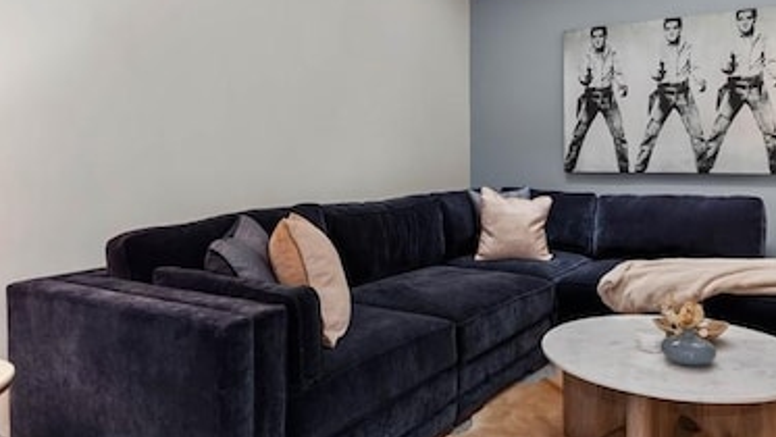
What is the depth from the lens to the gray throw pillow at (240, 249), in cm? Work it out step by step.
Edges: (204, 259), (270, 259)
True size across the line of sight ~ 22.9 cm
Size in the image = 270 - 204 = 66 px
Focal length ~ 610 px
Distance from the camera = focal length * true size / size in the image = 610 * 22.9 / 66 = 211.7 cm
